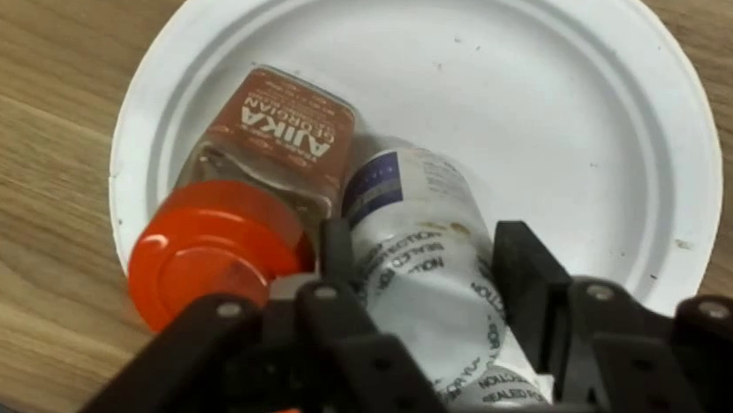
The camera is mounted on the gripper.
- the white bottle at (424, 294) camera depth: 6.1 in.
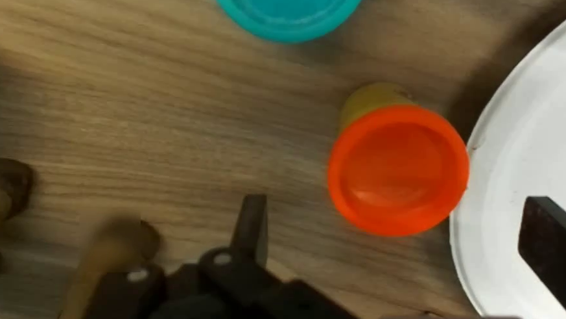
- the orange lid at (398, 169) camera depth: 6.5 in.
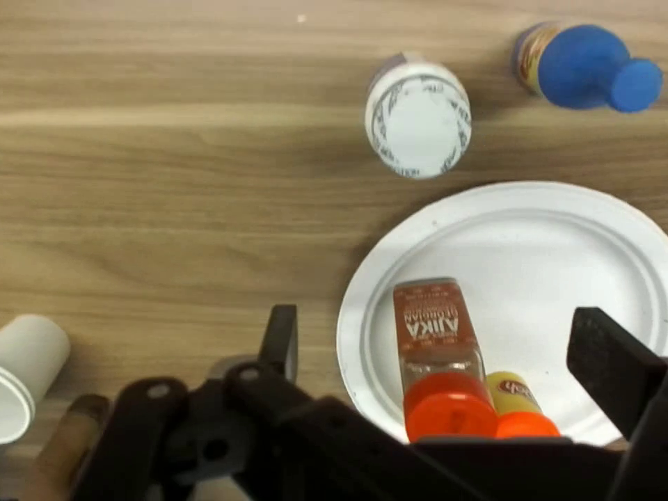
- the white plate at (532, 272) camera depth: 12.5 in.
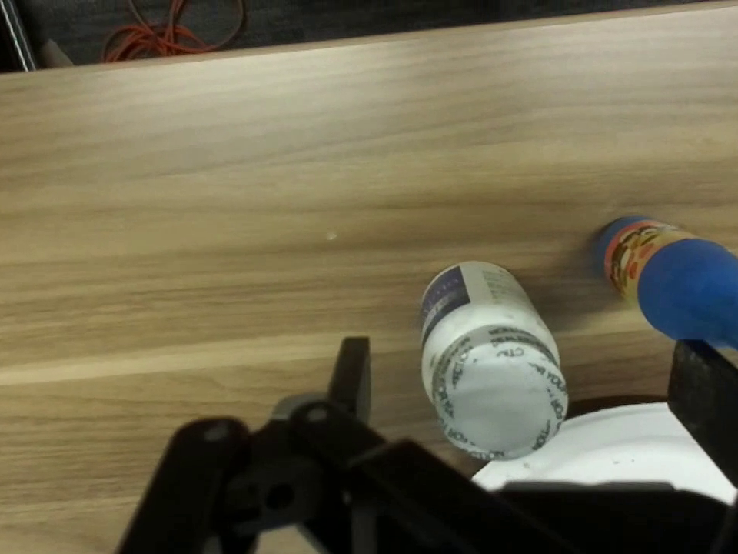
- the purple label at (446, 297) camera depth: 8.0 in.
